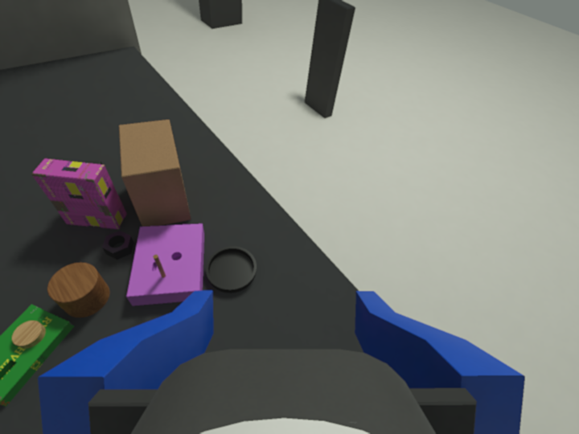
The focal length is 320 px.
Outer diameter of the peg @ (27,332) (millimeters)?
21 millimeters
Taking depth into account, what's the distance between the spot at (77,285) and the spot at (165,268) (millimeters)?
74 millimeters
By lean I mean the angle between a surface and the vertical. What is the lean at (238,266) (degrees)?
90 degrees
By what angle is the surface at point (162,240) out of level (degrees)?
0 degrees
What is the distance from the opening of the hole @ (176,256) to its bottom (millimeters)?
9 millimeters
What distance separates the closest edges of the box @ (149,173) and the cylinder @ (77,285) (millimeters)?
72 millimeters
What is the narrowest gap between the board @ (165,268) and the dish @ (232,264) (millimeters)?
4 millimeters
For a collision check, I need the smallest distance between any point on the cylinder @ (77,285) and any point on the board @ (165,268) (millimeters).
23 millimeters
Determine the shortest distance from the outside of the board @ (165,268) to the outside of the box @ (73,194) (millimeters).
32 millimeters
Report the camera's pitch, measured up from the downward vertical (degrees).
40 degrees
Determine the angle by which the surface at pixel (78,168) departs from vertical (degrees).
90 degrees
